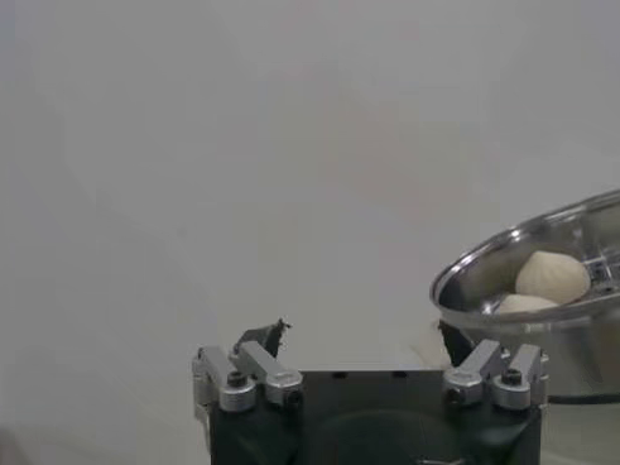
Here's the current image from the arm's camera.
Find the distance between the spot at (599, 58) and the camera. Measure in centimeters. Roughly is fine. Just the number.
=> 63
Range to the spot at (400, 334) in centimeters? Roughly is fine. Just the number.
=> 69
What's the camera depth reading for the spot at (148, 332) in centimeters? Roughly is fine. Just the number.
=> 65
